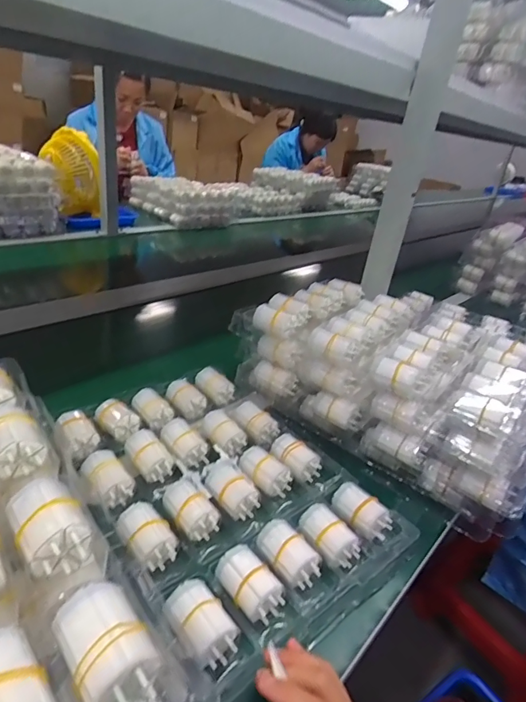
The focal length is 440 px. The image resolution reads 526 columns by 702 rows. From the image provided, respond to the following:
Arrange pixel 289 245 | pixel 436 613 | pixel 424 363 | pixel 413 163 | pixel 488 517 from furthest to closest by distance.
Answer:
pixel 289 245 → pixel 436 613 → pixel 413 163 → pixel 424 363 → pixel 488 517

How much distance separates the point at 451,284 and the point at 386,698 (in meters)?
1.150

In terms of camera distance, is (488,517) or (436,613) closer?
(488,517)

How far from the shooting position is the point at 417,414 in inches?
21.66

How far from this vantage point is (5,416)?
14.80 inches

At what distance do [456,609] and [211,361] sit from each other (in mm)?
1183

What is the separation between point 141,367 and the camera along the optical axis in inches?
70.14

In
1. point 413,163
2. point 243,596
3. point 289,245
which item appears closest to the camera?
point 243,596

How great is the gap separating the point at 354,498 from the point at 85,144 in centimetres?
143.9

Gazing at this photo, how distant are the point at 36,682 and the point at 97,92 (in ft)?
4.712

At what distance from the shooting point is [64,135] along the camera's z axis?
57.71 inches

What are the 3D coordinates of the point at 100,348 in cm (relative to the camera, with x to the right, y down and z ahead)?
(-64.1, -1.0, 175.1)

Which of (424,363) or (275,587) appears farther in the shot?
(424,363)

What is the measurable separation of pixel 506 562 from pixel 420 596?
0.283 metres

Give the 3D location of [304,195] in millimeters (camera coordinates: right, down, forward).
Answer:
(221, -829, 2366)

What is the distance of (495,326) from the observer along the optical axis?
42.66 inches

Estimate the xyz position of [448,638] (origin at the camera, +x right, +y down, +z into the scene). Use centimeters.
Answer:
(48.2, 74.3, 115.0)

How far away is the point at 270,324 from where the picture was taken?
2.110ft

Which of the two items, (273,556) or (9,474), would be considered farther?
(273,556)

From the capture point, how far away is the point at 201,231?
5.886ft

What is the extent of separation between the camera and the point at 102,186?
1.390 metres

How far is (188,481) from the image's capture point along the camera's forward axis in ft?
1.637

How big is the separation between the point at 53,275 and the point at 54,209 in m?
0.201
